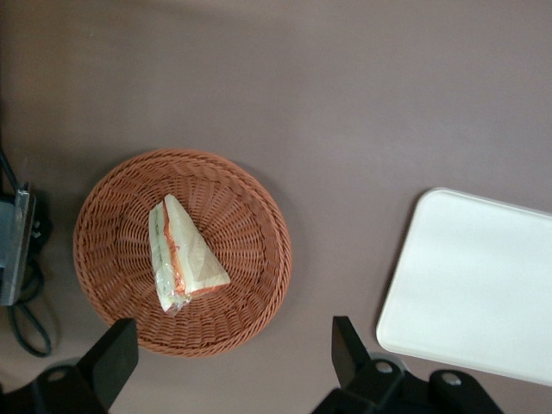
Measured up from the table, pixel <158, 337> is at 4.3 cm.
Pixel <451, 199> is 0.0 cm above the table.
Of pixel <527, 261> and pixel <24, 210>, pixel <24, 210> is higher.
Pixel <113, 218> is 2.2 cm above the table.
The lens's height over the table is 48.4 cm.
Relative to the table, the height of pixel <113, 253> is 1.7 cm.
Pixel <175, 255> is 10.1 cm above the table.
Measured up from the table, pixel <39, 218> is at 1.8 cm.
